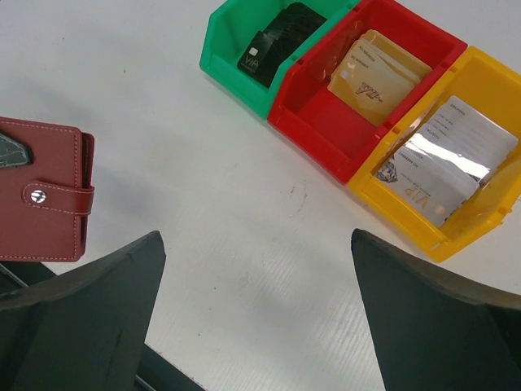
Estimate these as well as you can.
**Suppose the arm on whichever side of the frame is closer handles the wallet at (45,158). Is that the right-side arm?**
No.

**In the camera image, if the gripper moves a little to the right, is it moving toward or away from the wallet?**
Away from.

